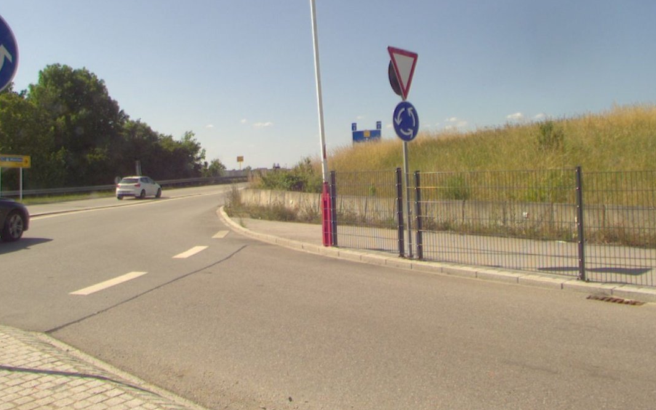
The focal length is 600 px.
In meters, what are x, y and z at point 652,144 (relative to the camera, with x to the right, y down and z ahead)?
(8.66, -1.59, 16.87)

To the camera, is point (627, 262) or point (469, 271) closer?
point (469, 271)

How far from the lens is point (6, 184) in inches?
1772

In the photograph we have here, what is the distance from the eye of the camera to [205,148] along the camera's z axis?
72.7m

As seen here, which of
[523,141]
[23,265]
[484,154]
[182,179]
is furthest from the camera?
[182,179]

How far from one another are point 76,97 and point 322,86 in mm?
59137

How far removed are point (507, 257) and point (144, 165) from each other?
57381 millimetres

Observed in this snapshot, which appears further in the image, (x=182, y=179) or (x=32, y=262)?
(x=182, y=179)

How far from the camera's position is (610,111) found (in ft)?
71.0

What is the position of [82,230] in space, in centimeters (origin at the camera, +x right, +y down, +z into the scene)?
(-611, 61, 1465)

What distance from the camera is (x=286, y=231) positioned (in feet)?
45.9

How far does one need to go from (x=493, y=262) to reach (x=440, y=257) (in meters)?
0.92

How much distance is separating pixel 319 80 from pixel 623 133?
11.0 metres

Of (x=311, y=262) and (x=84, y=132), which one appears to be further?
(x=84, y=132)

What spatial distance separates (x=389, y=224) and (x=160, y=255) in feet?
22.2

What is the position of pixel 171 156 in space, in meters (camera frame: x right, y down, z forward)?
(-17.57, -5.22, 66.26)

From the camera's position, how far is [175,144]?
223ft

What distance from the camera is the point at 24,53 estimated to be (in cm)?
404

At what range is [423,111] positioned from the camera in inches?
365

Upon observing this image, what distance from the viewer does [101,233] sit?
45.9 ft

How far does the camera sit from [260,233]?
13.5 m

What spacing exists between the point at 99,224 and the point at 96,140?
51.8 m

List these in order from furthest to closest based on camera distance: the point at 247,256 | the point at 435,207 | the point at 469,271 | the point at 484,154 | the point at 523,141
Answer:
the point at 523,141
the point at 484,154
the point at 435,207
the point at 247,256
the point at 469,271
